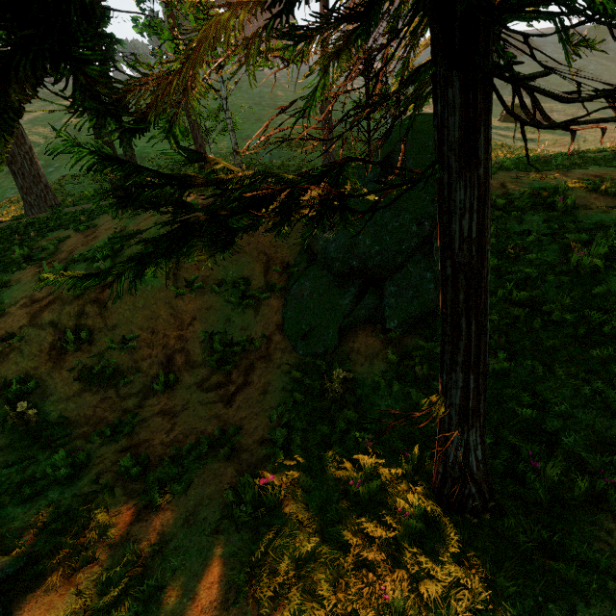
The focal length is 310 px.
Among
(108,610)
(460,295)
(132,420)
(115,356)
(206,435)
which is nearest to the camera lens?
(460,295)

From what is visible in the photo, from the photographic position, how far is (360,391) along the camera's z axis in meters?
5.82

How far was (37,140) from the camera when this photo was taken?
37.5 meters

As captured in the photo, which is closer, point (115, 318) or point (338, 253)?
point (338, 253)

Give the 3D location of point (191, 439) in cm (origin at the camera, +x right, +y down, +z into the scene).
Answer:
(-213, 240, 562)

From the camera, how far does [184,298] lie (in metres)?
8.16

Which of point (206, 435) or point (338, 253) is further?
point (338, 253)

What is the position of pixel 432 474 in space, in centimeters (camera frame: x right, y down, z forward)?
(164, 219, 406)

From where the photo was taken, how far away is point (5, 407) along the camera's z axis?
237 inches

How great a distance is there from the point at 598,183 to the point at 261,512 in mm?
10238

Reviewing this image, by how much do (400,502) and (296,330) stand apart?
4.28 meters

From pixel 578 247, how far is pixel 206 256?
263 inches

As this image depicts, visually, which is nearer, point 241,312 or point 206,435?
point 206,435

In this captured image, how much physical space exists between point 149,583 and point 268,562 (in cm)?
128

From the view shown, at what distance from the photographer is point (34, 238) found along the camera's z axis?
12500mm

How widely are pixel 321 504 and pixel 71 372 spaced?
6.65 metres

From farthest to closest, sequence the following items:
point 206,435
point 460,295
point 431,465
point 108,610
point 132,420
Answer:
point 132,420 > point 206,435 > point 431,465 > point 108,610 > point 460,295

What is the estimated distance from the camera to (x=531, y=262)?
608cm

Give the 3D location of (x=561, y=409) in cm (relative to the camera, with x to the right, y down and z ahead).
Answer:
(358, 143, 435)

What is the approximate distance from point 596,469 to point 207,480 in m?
5.12

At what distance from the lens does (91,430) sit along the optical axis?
6.29m

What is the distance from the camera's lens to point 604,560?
2.93m

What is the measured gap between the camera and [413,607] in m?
2.88
